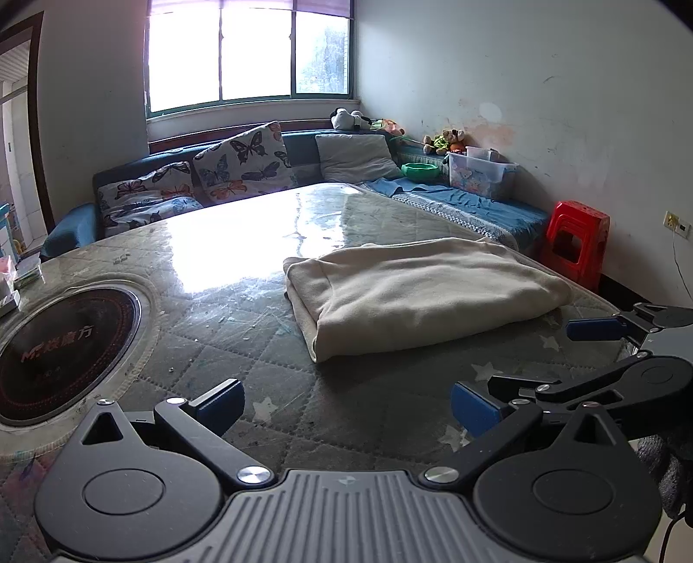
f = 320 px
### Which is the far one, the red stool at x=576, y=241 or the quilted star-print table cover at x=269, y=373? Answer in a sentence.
The red stool is farther.

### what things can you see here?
a folded beige cloth, a covered table, a blue sofa with cushions, a red stool, a green bowl, a clear plastic bin, some stuffed toys, a window and black grippers with blue pads.

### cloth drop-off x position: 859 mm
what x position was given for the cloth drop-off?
859 mm

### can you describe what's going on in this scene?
it's a living room seen from a gripper, with a folded beige cloth lying on a table that has a shiny, quilted, star-patterned cover. behind the table there's a blue sofa with patterned cushions under a bright window. another black gripper reaches in from the right.

